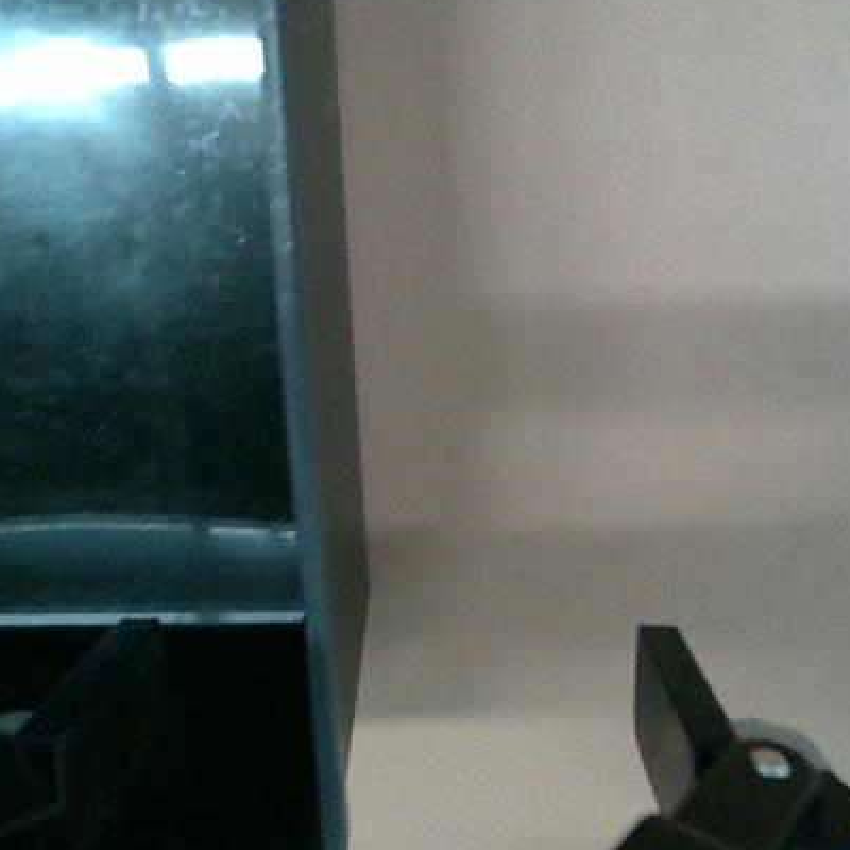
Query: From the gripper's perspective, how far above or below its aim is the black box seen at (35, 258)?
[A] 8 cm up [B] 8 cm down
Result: A
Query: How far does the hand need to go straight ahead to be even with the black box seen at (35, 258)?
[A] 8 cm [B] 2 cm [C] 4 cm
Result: A
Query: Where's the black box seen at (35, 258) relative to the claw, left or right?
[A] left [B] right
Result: A
